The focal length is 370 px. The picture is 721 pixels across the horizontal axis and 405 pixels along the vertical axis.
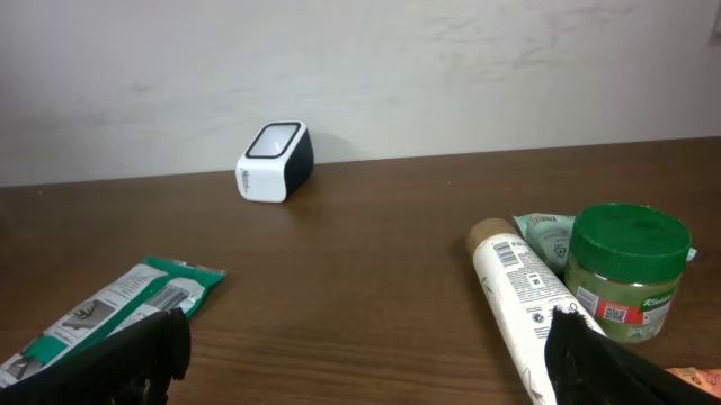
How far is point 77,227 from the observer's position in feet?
1.949

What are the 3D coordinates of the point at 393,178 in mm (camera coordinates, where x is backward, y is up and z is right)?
(-569, 35, 57)

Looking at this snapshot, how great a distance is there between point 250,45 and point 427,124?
314mm

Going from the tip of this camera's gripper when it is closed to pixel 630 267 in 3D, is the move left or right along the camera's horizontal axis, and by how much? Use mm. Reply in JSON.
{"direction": "right", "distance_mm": 174}

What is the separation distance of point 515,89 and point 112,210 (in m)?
0.697

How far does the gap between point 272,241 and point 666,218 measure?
390 millimetres

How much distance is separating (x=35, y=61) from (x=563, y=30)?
0.900 m

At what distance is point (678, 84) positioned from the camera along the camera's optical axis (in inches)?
20.20

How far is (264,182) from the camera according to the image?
54.6 centimetres

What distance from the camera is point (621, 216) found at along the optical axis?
10.24 inches

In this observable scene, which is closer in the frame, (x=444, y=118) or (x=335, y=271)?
(x=335, y=271)

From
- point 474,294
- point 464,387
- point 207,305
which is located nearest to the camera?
point 464,387

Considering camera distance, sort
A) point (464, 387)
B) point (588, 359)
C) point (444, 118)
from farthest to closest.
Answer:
point (444, 118)
point (464, 387)
point (588, 359)

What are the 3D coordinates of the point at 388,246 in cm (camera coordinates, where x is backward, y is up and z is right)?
(-41.8, -5.2, 3.5)

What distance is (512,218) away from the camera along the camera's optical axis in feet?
1.405

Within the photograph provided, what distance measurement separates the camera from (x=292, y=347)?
31.3 cm

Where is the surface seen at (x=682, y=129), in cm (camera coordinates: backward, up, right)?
(-53.9, 10.6, 48.4)

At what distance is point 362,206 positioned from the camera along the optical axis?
0.506 meters

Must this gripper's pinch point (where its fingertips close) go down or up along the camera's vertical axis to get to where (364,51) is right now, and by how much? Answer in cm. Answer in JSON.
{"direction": "up", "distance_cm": 26.6}

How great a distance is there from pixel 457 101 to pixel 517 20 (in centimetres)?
13.5

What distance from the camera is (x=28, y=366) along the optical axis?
321 millimetres

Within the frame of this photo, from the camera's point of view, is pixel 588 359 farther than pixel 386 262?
No

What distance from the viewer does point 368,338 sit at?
1.016 ft

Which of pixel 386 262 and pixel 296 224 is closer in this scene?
pixel 386 262

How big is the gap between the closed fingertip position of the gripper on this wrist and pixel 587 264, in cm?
22.3

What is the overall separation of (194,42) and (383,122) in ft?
1.118

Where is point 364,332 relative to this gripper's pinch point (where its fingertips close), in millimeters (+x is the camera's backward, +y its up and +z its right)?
(-220, -79, 6)
